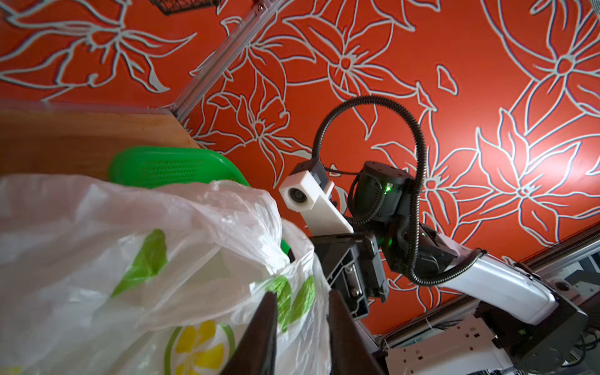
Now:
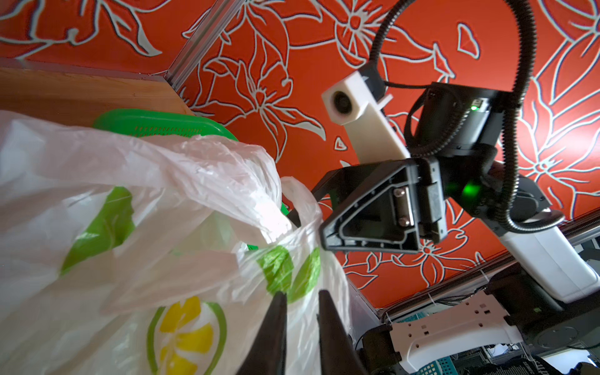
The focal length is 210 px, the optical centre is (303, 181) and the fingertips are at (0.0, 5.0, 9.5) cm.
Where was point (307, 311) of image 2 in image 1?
[303, 330]
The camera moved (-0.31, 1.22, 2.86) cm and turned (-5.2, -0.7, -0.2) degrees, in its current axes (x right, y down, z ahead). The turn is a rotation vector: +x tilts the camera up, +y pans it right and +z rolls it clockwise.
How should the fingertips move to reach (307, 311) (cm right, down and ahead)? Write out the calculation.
In image 1: (303, 330)
Lens distortion: small
With the camera's turn undone = (303, 330) rotated by (5.2, 0.7, 0.2) degrees = (305, 303)
Parallax in y = 303 - 311 = -8 px, too small to triangulate
Depth by eye ≈ 13.9 cm
Right of the camera ≈ 0.3 cm
Down from the camera ≈ 8.1 cm
Offset = (right, down, depth) - fingertips = (0.3, 8.1, 13.9) - (0.0, 5.0, 9.5) = (0.3, 3.1, 4.4) cm
If I closed now, would that point be between the fingertips? no
